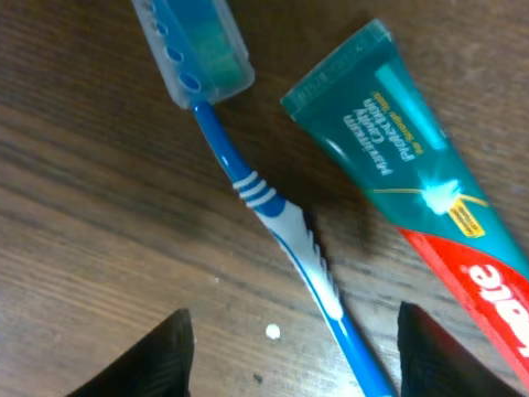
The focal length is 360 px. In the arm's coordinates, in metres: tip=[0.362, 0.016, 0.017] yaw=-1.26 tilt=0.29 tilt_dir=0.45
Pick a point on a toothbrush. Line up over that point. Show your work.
Toothbrush: at (195, 42)
Where the gripper would land: (285, 289)
Offset right in the picture ≈ -0.024 m
Offset up in the picture ≈ 0.076 m
Picture right, in the arm's axes = (cos(yaw), sin(yaw)) = (cos(-1.26), sin(-1.26)) = (0.306, -0.952)
Picture up, in the arm's axes = (-sin(yaw), cos(yaw)) = (0.952, 0.306)
Move = offset right · picture right + offset up · picture up = -0.024 · (0.306, -0.952) + 0.076 · (0.952, 0.306) = (0.065, 0.046) m
Goal = tip + move = (0.362, 0.016) + (0.065, 0.046) = (0.427, 0.062) m
Distance to move = √(0.065² + 0.046²) = 0.080 m
Lined up before the move (within 0.02 m)? 0.080 ≥ 0.02, so no
